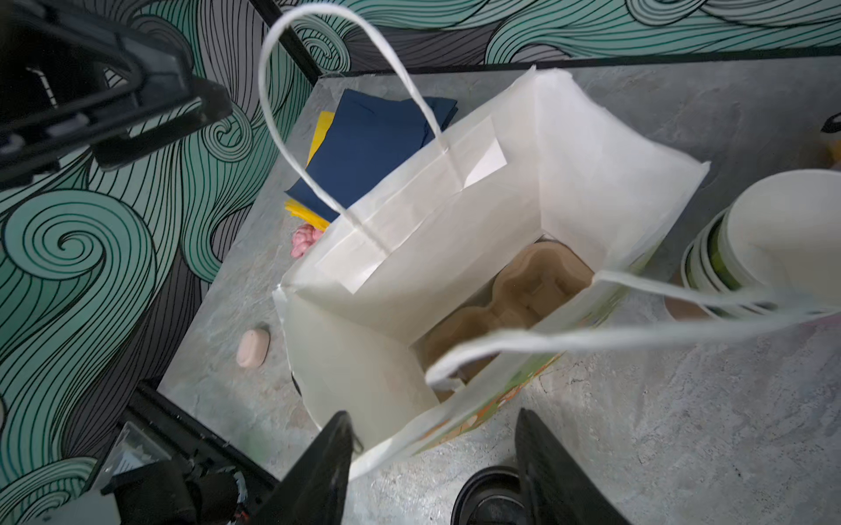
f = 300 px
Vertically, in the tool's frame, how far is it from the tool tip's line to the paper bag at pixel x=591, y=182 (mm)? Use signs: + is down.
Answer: -39
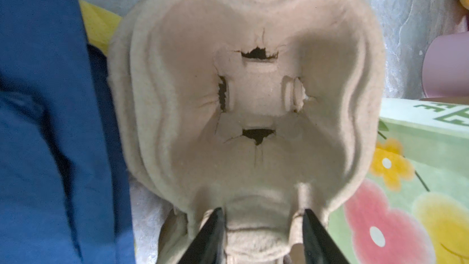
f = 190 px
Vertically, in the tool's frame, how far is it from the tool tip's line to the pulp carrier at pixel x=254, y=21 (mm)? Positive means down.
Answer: -82
